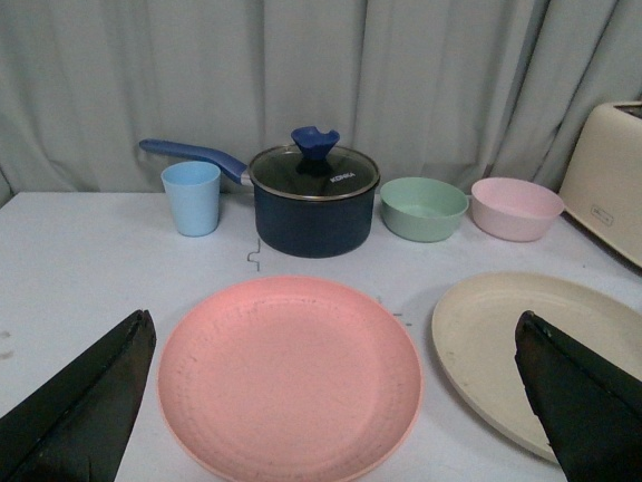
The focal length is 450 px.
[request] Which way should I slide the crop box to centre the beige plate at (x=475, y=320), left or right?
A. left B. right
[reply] B
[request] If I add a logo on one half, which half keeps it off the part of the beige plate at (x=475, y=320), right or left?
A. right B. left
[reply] B
